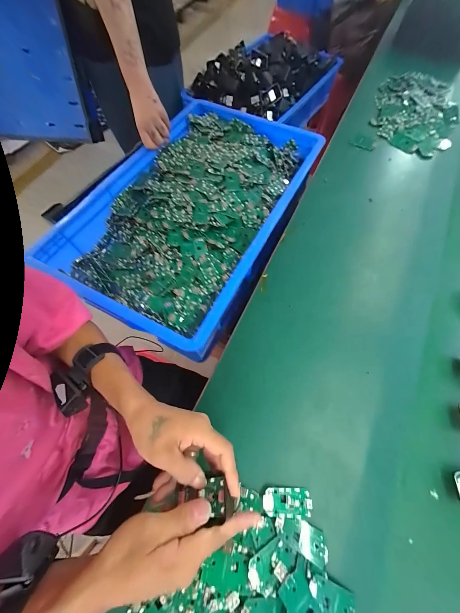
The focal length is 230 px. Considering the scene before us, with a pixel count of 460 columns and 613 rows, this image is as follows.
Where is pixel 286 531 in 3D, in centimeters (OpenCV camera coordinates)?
(7.0, 28.0, 29.1)

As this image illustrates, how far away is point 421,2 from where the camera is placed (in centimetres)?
67.0

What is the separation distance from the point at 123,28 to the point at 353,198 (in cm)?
61.3

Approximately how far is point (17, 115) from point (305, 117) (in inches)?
51.53

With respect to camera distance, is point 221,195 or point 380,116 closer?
point 221,195

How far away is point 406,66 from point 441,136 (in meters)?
0.362

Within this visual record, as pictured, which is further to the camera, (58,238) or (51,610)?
(58,238)

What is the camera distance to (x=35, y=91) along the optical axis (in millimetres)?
979

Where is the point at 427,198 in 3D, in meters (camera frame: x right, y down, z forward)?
(0.459, -0.250, 0.542)

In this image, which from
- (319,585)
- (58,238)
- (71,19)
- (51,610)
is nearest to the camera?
(51,610)

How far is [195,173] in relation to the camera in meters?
0.579

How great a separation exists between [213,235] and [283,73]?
914 millimetres

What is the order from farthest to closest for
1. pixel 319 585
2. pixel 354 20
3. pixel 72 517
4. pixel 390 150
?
pixel 354 20 > pixel 390 150 > pixel 72 517 > pixel 319 585

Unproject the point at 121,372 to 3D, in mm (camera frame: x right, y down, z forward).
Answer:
(-142, 87, 307)

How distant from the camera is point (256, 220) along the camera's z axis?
56.8 cm

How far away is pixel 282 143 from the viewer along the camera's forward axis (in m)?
0.647

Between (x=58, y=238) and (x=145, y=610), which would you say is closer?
(x=145, y=610)

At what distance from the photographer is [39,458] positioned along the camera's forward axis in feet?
1.094

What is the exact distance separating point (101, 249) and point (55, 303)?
11.23 inches

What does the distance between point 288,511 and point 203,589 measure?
0.129 m

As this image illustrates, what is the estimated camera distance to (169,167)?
1.928 ft

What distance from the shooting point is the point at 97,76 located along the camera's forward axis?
89.5 centimetres

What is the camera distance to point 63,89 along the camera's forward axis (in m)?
0.961
